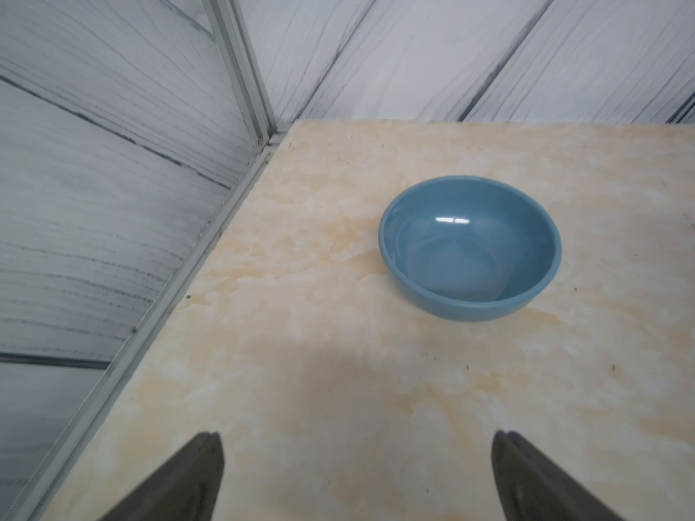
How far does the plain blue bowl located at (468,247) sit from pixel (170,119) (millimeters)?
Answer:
329mm
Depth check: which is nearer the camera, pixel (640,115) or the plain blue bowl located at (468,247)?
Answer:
the plain blue bowl located at (468,247)
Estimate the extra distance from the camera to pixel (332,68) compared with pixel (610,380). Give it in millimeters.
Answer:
206mm
